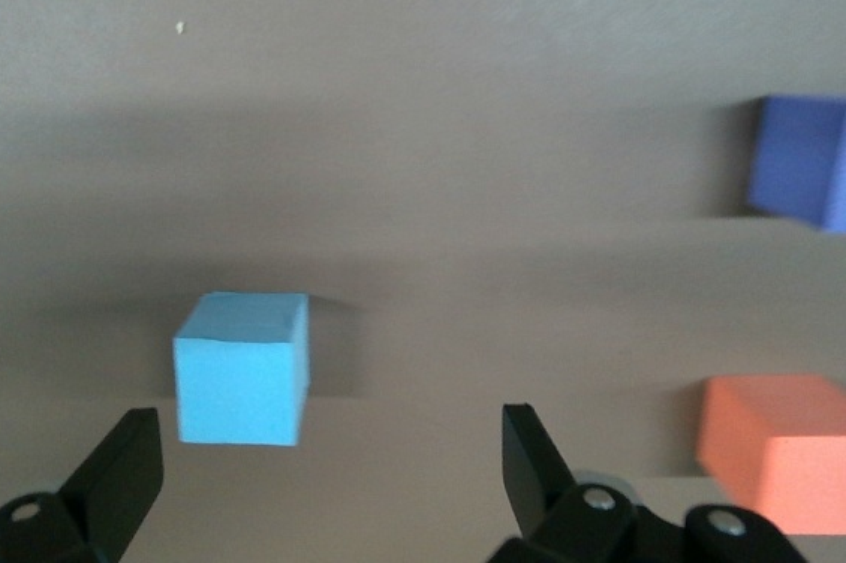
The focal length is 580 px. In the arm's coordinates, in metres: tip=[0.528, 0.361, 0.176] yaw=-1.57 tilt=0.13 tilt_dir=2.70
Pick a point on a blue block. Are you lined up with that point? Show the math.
Blue block: pixel (241, 367)
Going straight down, the gripper lands at: (365, 240)
Error right in the image ≈ -0.057 m
Error up in the image ≈ -0.046 m
Image right, in the arm's axes = (cos(yaw), sin(yaw)) = (cos(-1.57), sin(-1.57)) = (0.001, -1.000)
Image up, in the arm's axes = (-sin(yaw), cos(yaw)) = (1.000, 0.001)
Move = error right × image right + error up × image up = -0.057 × (0.001, -1.000) + (-0.046) × (1.000, 0.001) = (-0.046, 0.057) m
Target = tip + move = (0.528, 0.361) + (-0.046, 0.057) = (0.482, 0.418) m
Distance to move = √((-0.046)² + 0.057²) = 0.073 m
Lined up (within 0.02 m)? 0.073 ≥ 0.02, so no
